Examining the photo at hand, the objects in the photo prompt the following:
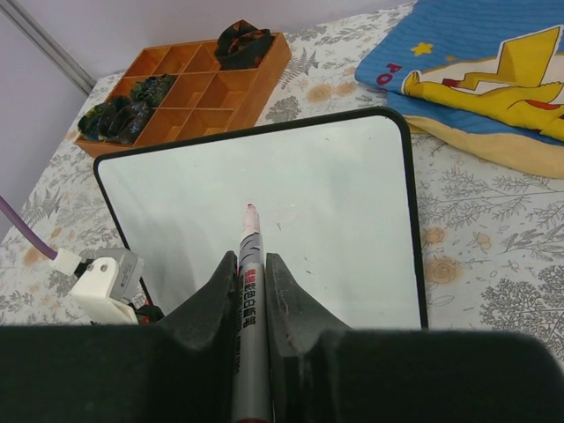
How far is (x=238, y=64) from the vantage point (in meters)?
0.61

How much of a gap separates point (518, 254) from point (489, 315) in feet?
0.22

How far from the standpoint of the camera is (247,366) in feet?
0.29

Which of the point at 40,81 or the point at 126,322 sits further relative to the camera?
the point at 40,81

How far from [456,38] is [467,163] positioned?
0.20 metres

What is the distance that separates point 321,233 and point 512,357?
0.28m

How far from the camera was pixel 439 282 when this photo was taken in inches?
14.97

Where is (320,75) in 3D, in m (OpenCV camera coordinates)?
(0.059, -0.214, 0.607)

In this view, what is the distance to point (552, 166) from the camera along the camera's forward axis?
15.42 inches

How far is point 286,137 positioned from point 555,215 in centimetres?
27.8

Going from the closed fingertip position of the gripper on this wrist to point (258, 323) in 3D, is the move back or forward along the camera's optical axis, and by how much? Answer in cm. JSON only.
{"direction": "back", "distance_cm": 4.8}

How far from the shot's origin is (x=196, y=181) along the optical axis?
0.33 m

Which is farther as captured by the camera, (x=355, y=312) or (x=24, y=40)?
(x=24, y=40)

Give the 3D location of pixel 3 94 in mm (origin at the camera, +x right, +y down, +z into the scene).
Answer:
(-579, -243, 749)

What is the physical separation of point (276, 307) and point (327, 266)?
233 mm

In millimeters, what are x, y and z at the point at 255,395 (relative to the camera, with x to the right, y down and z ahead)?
(-6, 39, 79)

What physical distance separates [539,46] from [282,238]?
400mm

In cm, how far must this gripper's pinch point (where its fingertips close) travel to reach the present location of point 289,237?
17.4

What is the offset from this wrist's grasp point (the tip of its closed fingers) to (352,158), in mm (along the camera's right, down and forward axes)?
(61, -58, 125)

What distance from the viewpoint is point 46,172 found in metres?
0.77

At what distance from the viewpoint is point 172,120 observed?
652 millimetres

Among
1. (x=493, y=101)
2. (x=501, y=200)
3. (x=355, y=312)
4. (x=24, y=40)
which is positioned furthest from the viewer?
(x=24, y=40)

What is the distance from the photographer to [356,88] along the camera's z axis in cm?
56.1

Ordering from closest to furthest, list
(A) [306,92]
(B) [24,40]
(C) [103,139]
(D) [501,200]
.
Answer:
(D) [501,200]
(A) [306,92]
(C) [103,139]
(B) [24,40]

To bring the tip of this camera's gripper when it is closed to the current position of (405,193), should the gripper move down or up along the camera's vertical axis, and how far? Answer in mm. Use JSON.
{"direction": "up", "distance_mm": 33}

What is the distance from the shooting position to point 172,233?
37.2 centimetres

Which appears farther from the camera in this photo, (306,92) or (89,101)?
(89,101)
